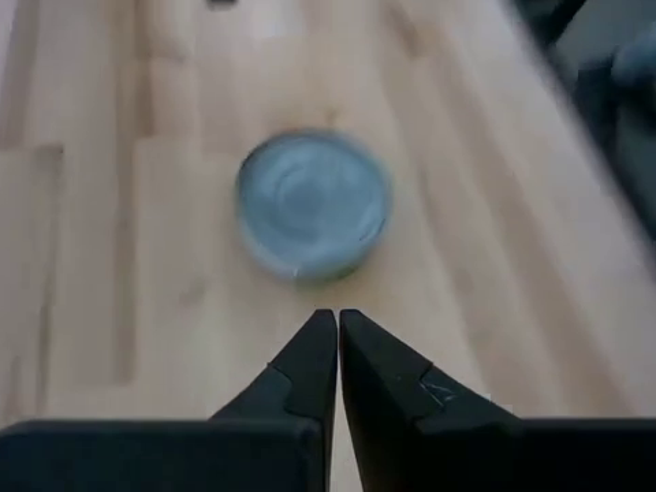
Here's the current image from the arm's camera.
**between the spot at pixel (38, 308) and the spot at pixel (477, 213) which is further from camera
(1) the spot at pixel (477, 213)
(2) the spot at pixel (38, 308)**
1

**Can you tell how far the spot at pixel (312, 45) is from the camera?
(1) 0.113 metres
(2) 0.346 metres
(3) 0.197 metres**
2

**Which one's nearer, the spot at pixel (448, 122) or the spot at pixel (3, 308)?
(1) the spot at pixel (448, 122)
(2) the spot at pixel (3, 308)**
2

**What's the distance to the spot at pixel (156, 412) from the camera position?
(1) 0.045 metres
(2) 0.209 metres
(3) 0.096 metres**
2

